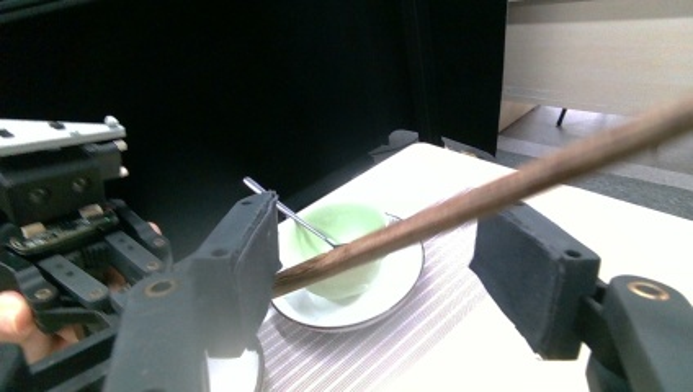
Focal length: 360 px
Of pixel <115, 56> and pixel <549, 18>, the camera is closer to pixel <115, 56>.
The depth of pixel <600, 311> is 65 mm.
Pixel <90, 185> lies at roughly 190 mm from the camera.
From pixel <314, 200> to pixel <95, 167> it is 1488 mm.
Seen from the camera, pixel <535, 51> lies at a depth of 1477 mm.
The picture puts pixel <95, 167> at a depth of 185 mm.
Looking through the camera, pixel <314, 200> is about 1673 mm away.
